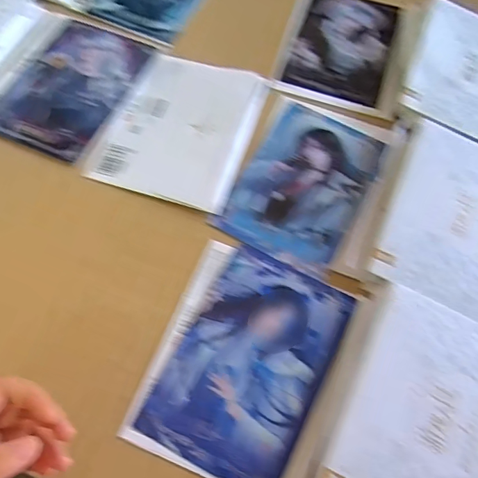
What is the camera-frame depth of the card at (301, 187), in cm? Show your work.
Opposite edges: (348, 118), (270, 255)
True size parallel to the image plane ≈ 14.5 cm
Apparent size = √((348 - 270)² + (255 - 118)²) = 158 px
Focal length ≈ 450 px
Distance = focal length · true size / apparent size = 450 · 14.5 / 158 = 41.3 cm
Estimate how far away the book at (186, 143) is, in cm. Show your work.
Opposite edges: (200, 63), (155, 198)
True size parallel to the image plane ≈ 13.7 cm
Apparent size = √((200 - 155)² + (198 - 63)²) = 142 px
Distance = focal length · true size / apparent size = 450 · 13.7 / 142 = 43.4 cm
